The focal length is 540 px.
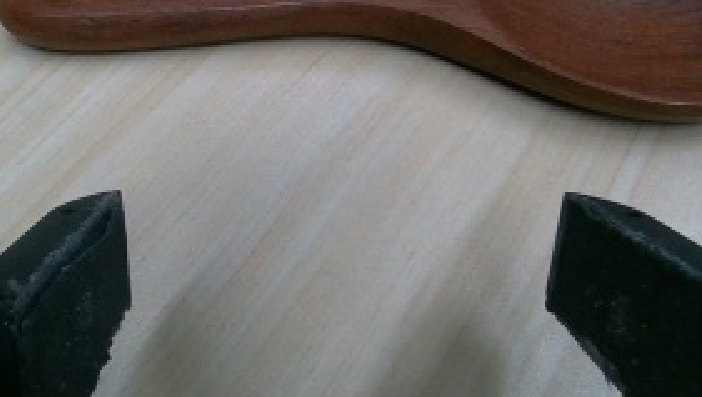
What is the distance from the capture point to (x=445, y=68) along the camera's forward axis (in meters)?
0.151

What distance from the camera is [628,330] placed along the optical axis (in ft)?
0.265

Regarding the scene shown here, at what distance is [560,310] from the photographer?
3.86 inches

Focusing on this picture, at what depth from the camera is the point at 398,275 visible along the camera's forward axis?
4.83 inches

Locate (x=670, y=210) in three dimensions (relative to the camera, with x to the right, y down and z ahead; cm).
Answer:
(7.6, 0.3, 13.8)

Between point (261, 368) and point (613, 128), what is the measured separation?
0.108 metres

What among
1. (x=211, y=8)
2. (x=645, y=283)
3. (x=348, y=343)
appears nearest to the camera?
(x=645, y=283)

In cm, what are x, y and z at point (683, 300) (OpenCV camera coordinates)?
(4.0, 1.3, 7.1)

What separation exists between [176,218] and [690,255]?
0.317 ft

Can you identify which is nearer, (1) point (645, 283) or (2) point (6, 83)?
(1) point (645, 283)

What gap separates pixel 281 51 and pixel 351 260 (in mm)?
63

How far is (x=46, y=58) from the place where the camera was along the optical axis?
0.454ft

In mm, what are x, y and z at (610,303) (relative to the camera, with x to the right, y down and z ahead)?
(37, 15, 83)

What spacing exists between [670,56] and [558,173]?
45 millimetres

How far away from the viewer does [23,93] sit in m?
0.133

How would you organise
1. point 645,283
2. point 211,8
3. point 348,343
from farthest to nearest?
point 211,8
point 348,343
point 645,283

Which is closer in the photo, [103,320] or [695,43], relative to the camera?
[103,320]

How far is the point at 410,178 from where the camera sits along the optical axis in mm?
134

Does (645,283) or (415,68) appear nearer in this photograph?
(645,283)

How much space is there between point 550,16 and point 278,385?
0.116 meters

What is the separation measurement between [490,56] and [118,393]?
0.117 m

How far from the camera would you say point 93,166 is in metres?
0.126

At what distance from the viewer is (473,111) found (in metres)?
0.146
